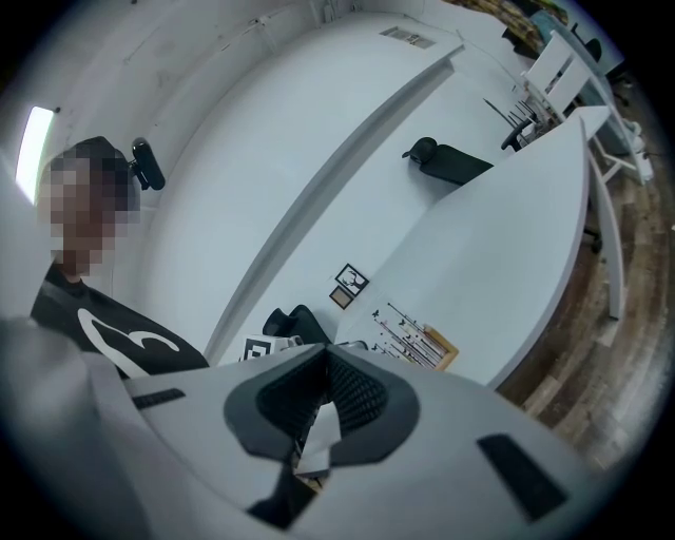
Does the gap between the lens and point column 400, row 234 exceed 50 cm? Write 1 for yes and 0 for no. 1
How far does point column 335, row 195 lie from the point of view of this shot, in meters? It's about 1.047 m away.
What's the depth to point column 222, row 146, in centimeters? The camera is 96.6 cm from point column 222, row 146.
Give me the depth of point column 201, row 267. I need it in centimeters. Its depth is about 112.9 cm.
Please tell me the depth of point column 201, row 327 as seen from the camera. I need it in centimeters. 121.5 cm from the camera.
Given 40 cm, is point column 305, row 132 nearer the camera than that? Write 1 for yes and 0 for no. 0
